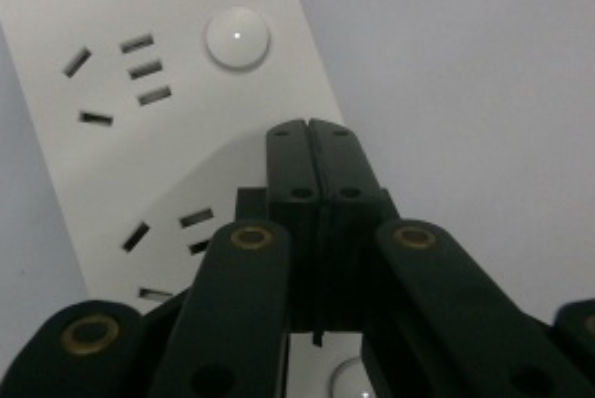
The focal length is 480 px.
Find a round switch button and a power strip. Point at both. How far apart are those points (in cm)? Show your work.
Round switch button: at (238, 34), depth ≈ 11.1 cm
Power strip: at (156, 27), depth ≈ 11.3 cm
Gap across the image ≈ 1.9 cm
Depth gap = 11.3 - 11.1 = 0.2 cm
Total distance = √(gap across the image² + depth gap²) = √(1.9² + 0.2²) = 1.9 cm
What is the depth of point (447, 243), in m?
0.076
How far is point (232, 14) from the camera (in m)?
0.111
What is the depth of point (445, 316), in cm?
6.0
